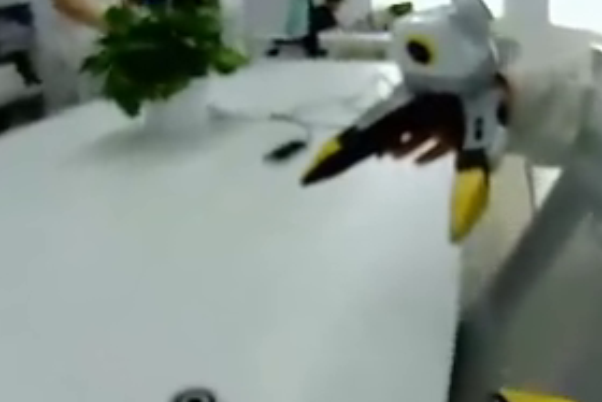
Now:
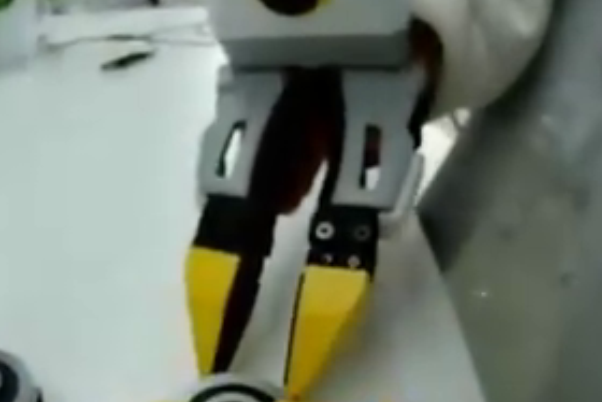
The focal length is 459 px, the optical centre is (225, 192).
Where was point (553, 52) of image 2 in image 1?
[557, 233]
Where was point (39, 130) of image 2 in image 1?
[219, 223]
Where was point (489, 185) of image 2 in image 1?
[504, 315]
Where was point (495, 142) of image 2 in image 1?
[513, 287]
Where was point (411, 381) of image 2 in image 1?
out of view
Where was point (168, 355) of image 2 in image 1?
[288, 396]
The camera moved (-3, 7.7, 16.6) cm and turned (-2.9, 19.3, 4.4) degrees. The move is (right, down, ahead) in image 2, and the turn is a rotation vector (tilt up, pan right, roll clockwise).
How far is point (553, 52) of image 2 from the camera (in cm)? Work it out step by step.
Match in image 1: (557, 233)
Lens distortion: too large to triangulate
Depth by eye ≈ 19.9 cm
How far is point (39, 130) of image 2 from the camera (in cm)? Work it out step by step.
Match in image 1: (219, 223)
Lens distortion: too large to triangulate
Depth by eye ≈ 40.7 cm
